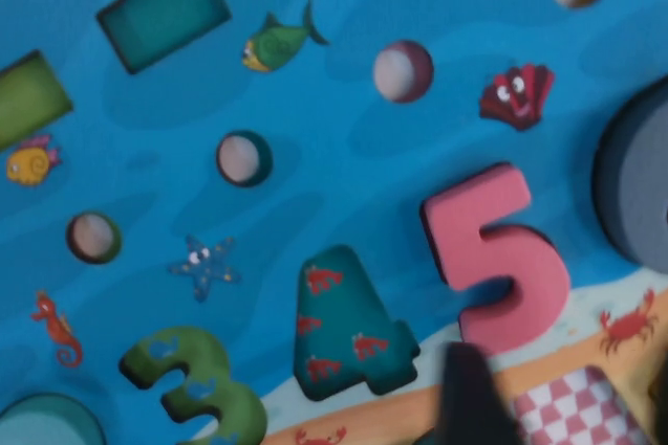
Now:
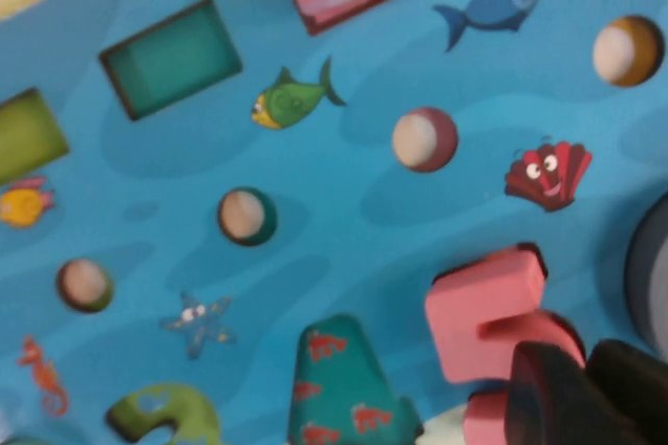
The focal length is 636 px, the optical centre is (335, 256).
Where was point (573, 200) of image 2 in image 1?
[540, 118]
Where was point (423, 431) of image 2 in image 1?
[419, 352]
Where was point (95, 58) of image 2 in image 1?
[94, 18]
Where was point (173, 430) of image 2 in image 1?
[185, 373]
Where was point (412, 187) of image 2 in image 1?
[394, 118]
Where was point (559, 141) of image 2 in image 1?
[524, 64]
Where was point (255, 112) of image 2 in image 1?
[245, 57]
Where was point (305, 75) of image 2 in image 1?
[289, 18]
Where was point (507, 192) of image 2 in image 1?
[481, 115]
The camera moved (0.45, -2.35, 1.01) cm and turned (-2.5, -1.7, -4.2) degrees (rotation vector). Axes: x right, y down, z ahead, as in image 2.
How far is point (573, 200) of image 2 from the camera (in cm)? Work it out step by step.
Same point in image 1: (540, 118)
Lens distortion: small
With the camera's turn undone = (540, 118) rotated by (2.5, 1.7, 4.2) degrees = (574, 104)
Disparity in y = 104 - 200 = -96 px
Pixels from centre = 104 - 256 = -152 px
Depth = (focal length · move down - pixels from centre · move ahead) / disparity = (636 · (-2.35) - (-152) · 1.01) / (-96) = (-1494.6 - (-153.52)) / (-96) = -1341.08 / (-96) = 14.0 cm
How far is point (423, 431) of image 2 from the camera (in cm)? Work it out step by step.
Same point in image 1: (419, 352)
Lens distortion: small
With the camera's turn undone = (419, 352) rotated by (2.5, 1.7, 4.2) degrees = (431, 331)
Disparity in y = 331 - 431 = -100 px
Pixels from centre = 331 - 256 = 75 px
Depth = (focal length · move down - pixels from centre · move ahead) / disparity = (636 · (-2.35) - 75 · 1.01) / (-100) = (-1494.6 - 75.75) / (-100) = -1570.35 / (-100) = 15.7 cm
